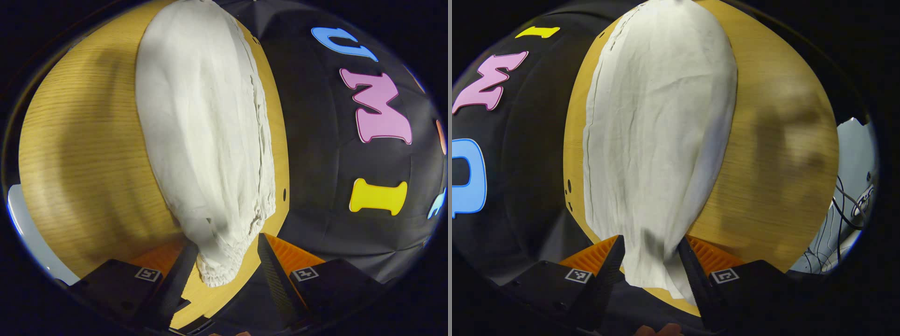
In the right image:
The black booth wall at [531, 154] and the spot at [654, 150] are 60.5 centimetres apart.
The distance from the camera to the black booth wall at [531, 154] exceeds that to the wooden table at [774, 140] by 30.2 centimetres.
From the viewpoint of this photo, the spot at [579, 181] is 36.0 centimetres away.
The wooden table at [774, 140] lies at a distance from the spot at [750, 107] of about 3.4 centimetres.
In camera coordinates, the spot at [750, 107] has a depth of 9.9 centimetres.
Seen from the camera, of the spot at [622, 219] and the spot at [568, 210] the further one is the spot at [568, 210].
